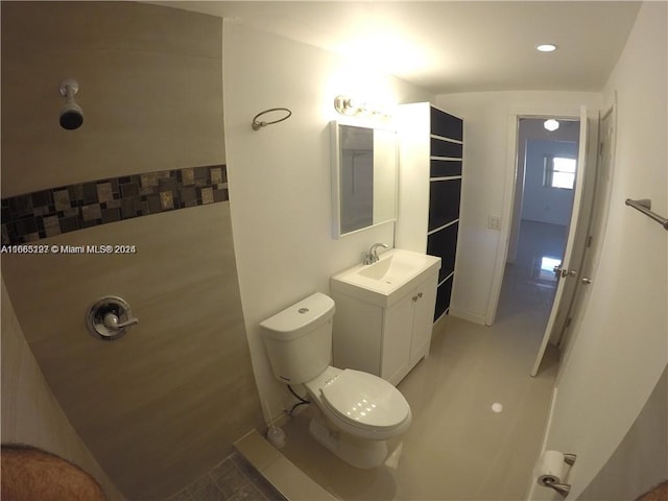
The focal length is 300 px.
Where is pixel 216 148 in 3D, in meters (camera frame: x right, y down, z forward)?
(-0.53, -0.46, 1.35)

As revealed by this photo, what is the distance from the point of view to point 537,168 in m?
6.86

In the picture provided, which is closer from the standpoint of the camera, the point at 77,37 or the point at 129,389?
the point at 77,37

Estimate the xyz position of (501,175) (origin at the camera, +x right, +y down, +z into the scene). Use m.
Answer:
(1.52, -0.68, 2.72)

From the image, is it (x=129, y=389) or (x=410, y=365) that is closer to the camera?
(x=129, y=389)

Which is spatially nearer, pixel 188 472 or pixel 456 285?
pixel 188 472

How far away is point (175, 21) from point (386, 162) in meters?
1.57

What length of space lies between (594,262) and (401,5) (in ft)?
5.68

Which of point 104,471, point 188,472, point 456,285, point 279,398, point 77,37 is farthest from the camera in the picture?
point 456,285

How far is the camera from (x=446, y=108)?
114 inches

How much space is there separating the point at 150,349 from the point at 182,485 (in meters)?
0.82

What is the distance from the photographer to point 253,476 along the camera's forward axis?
160 cm

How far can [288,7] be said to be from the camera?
119cm

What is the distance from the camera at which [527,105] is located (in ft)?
8.22

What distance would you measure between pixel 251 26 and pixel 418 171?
151 cm

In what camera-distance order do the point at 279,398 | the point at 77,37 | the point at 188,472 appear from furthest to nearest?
the point at 279,398 → the point at 188,472 → the point at 77,37

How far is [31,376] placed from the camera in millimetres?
991

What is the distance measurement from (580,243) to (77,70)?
3302 mm

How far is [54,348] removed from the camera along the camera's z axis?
3.54 feet

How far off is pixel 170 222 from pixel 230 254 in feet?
0.99

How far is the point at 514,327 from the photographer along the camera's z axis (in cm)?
299

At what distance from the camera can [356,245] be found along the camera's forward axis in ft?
7.34

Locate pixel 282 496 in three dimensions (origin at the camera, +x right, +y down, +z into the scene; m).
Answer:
(-0.25, 1.21, 1.48)
